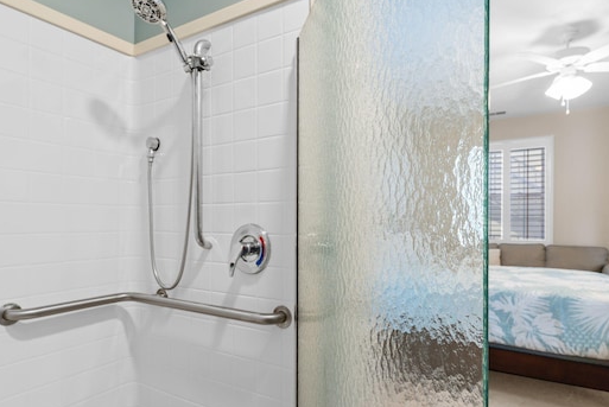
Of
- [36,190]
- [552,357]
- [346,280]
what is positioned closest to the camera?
[346,280]

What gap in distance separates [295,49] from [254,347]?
930 mm

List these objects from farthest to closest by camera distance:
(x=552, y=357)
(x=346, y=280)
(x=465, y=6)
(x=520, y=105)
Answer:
1. (x=520, y=105)
2. (x=552, y=357)
3. (x=346, y=280)
4. (x=465, y=6)

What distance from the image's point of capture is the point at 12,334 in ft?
3.76

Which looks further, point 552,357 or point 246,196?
point 552,357

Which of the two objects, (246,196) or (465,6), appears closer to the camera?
(465,6)

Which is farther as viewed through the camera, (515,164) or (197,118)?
(515,164)

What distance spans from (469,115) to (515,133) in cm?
540

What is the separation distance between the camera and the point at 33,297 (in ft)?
3.94

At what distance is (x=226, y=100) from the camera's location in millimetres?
1285

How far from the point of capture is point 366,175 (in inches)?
27.5

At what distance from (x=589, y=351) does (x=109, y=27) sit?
3.00 meters

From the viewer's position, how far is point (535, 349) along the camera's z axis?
2.45 metres

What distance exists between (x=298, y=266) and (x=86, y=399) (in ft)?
3.11

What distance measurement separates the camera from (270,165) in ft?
3.92

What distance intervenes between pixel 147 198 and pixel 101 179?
0.57 ft

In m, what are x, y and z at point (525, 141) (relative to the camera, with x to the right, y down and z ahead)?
(2.88, -0.80, 5.05)

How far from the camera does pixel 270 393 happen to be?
3.78ft

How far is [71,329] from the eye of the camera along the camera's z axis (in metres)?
1.30

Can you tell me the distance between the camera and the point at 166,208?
55.8 inches

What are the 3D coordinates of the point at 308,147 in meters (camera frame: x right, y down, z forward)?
(0.01, -0.15, 1.04)

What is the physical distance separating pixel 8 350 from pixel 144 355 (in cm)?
45

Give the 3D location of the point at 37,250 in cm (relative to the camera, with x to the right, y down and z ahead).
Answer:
(-87, 16, 122)
